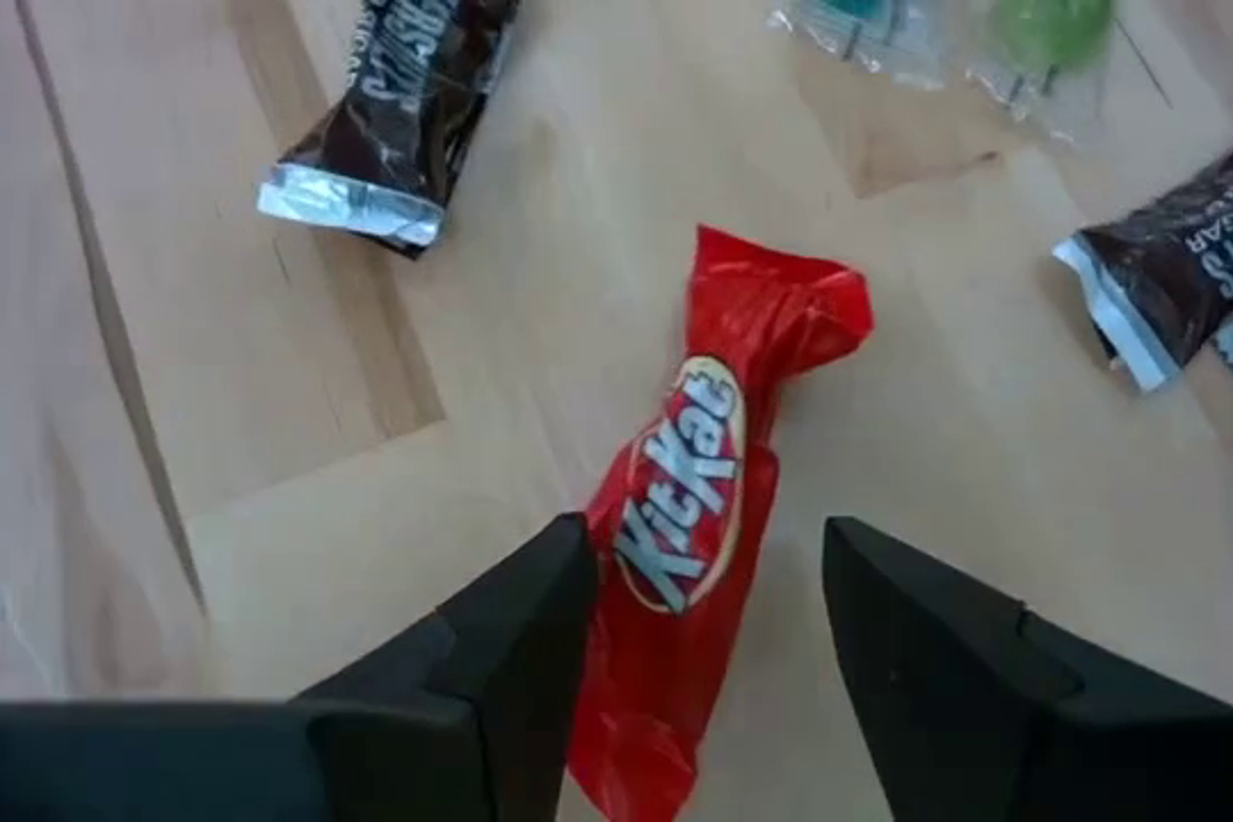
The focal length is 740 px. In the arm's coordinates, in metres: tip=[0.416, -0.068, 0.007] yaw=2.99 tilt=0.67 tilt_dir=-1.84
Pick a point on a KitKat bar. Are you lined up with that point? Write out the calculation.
KitKat bar: at (681, 514)
Going straight down, the gripper lands at: (709, 546)
Error right in the image ~ -0.005 m
Error up in the image ~ 0.002 m
Image right, in the arm's axes = (cos(yaw), sin(yaw)) = (cos(2.99), sin(2.99)) = (-0.989, 0.151)
Image up, in the arm's axes = (-sin(yaw), cos(yaw)) = (-0.151, -0.989)
Move = error right * image right + error up * image up = -0.005 * (-0.989, 0.151) + 0.002 * (-0.151, -0.989) = (0.005, -0.003) m
New position = tip + move = (0.416, -0.068) + (0.005, -0.003) = (0.421, -0.071) m
Distance to move = sqrt(0.005**2 + (-0.003)**2) = 0.006 m
Lined up (within 0.02 m)? 0.006 < 0.02, so yes
